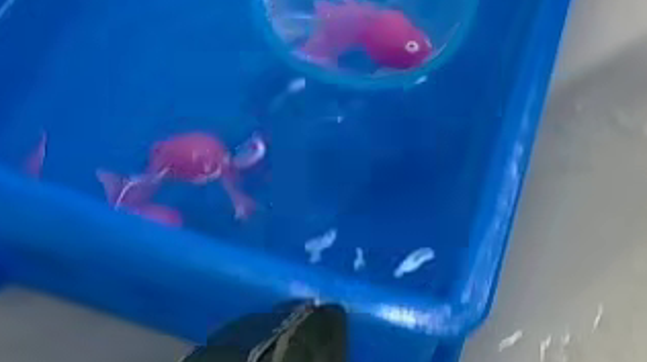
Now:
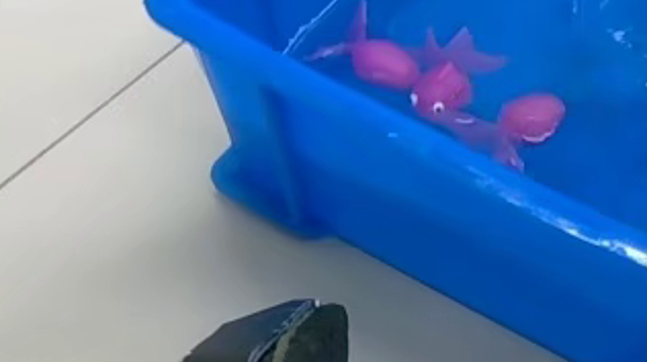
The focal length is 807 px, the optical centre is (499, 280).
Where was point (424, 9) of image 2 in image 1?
[79, 34]
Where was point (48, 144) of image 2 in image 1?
out of view
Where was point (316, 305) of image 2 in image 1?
on the gripper
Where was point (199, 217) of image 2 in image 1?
out of view
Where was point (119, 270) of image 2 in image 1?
out of view
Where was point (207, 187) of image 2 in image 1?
out of view
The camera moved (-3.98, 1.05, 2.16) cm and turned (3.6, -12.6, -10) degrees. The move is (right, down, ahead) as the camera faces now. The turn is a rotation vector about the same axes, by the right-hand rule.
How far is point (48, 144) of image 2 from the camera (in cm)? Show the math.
In image 1: out of view, so can't triangulate
Depth by eye ≈ 26.8 cm
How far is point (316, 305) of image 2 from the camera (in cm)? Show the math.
In image 1: it moves with the camera, so can't triangulate
Depth by eye ≈ 8.4 cm
